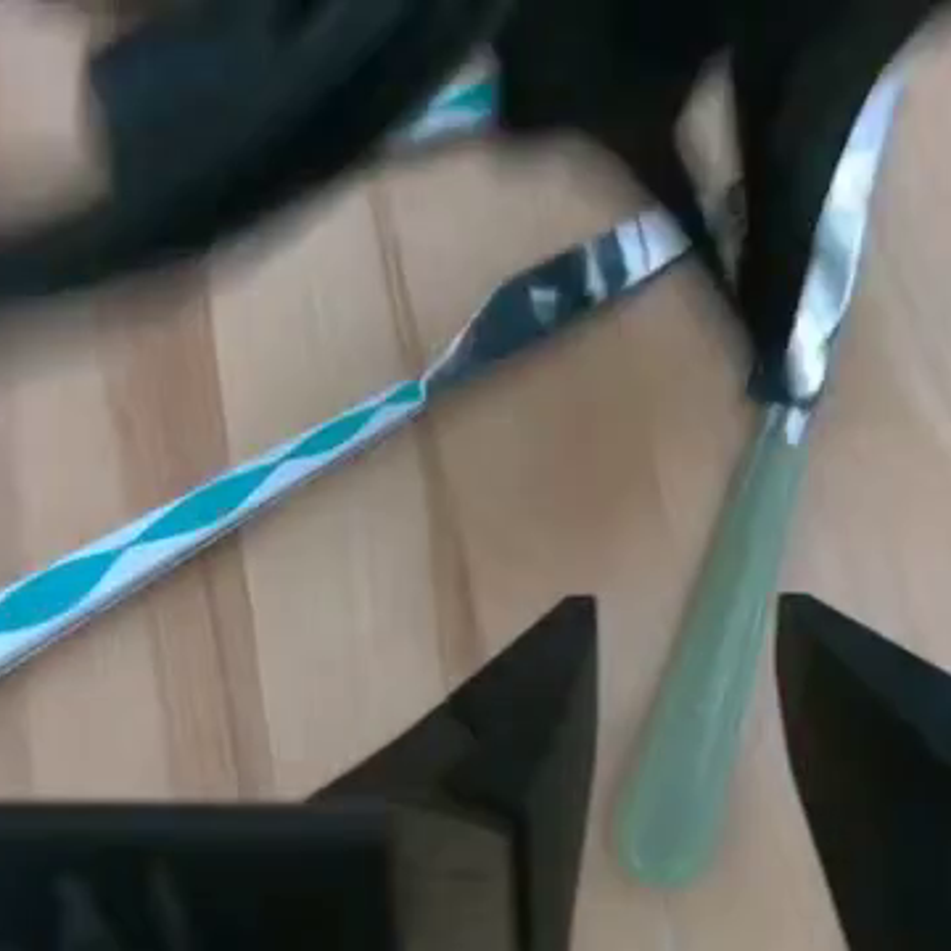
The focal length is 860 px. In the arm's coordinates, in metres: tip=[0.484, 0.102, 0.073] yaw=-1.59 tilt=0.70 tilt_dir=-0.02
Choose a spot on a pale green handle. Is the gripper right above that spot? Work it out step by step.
Pale green handle: at (696, 693)
Spot straight below the gripper: (655, 684)
Gap right in the picture ≈ 0.008 m
Gap up in the picture ≈ -0.002 m
Picture right, in the arm's axes = (cos(yaw), sin(yaw)) = (cos(-1.59), sin(-1.59)) = (-0.019, -1.000)
Picture up, in the arm's axes = (-sin(yaw), cos(yaw)) = (1.000, -0.019)
Move = gap right * picture right + gap up * picture up = 0.008 * (-0.019, -1.000) + (-0.002) * (1.000, -0.019) = (-0.002, -0.008) m
Goal = tip + move = (0.484, 0.102) + (-0.002, -0.008) = (0.482, 0.094) m
Length of the move = sqrt((-0.002)^2 + (-0.008)^2) = 0.008 m
Lined up (within 0.02 m)? 0.008 < 0.02, so yes
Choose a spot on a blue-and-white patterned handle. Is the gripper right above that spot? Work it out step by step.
Blue-and-white patterned handle: at (149, 571)
Spot straight below the gripper: (655, 684)
Gap right in the picture ≈ -0.107 m
Gap up in the picture ≈ 0.021 m
Picture right, in the arm's axes = (cos(yaw), sin(yaw)) = (cos(-1.59), sin(-1.59)) = (-0.019, -1.000)
Picture up, in the arm's axes = (-sin(yaw), cos(yaw)) = (1.000, -0.019)
Move = gap right * picture right + gap up * picture up = -0.107 * (-0.019, -1.000) + 0.021 * (1.000, -0.019) = (0.023, 0.107) m
Goal = tip + move = (0.484, 0.102) + (0.023, 0.107) = (0.507, 0.209) m
Length of the move = sqrt(0.023^2 + 0.107^2) = 0.109 m
Lined up (within 0.02 m)? 0.109 >= 0.02, so no
